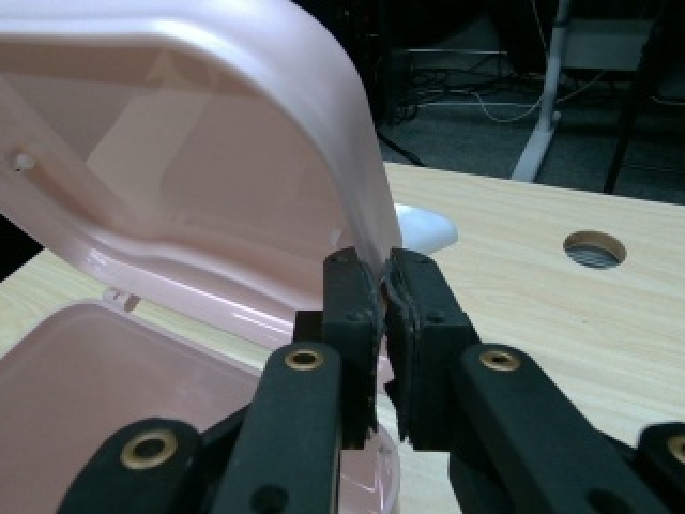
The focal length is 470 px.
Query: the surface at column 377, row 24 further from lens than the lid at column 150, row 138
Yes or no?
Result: yes
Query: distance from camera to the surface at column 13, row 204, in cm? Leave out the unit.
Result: 21.6
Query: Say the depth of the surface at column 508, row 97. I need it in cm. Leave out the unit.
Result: 189.6
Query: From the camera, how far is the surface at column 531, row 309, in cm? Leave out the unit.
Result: 37.3
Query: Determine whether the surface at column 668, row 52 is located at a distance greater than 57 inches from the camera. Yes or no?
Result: no
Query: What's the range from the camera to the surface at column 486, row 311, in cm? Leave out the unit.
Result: 37.8
